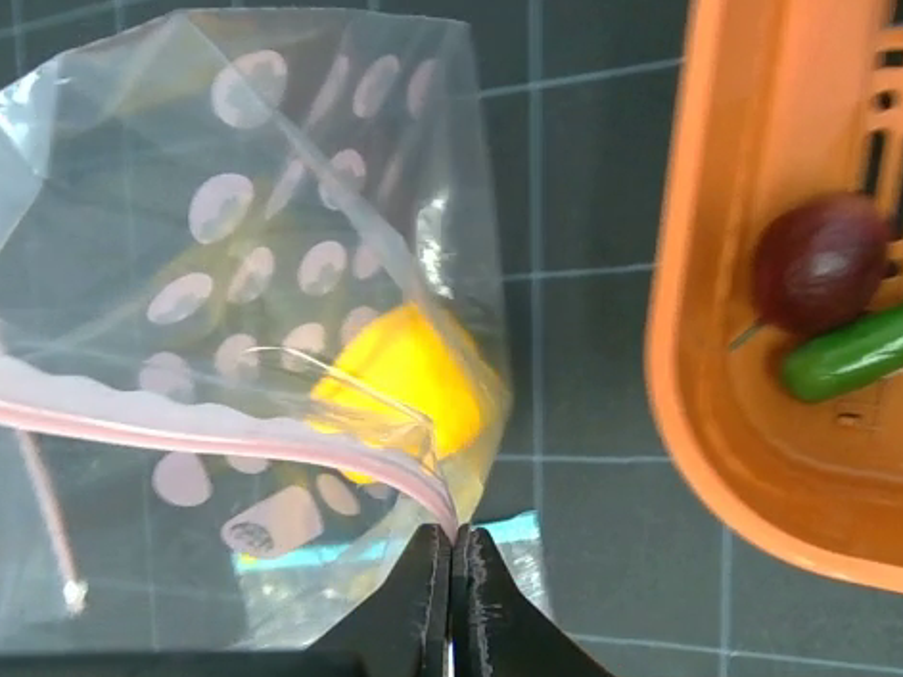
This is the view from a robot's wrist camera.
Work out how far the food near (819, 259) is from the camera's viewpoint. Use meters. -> 0.317 m.
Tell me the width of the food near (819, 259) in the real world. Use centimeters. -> 5.3 cm.
